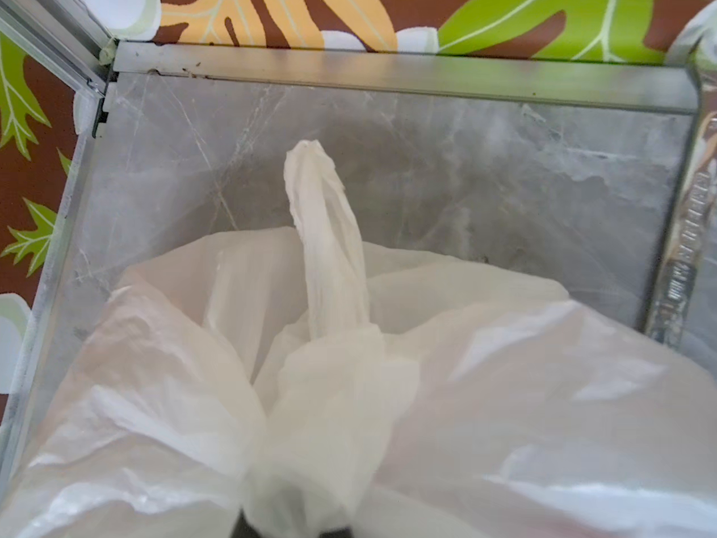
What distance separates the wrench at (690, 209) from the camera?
About 7.9 inches from the camera.

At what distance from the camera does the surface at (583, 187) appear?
8.1 inches from the camera.

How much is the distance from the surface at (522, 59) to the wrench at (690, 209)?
It comes to 4.2 inches.

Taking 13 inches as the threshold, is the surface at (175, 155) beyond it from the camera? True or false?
False.

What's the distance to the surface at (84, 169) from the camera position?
The surface at (84, 169) sits about 10.9 inches away.

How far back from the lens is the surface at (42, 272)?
The camera is 10.4 inches from the surface at (42, 272).

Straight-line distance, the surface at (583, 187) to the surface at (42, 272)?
About 14.3 inches, straight-line.

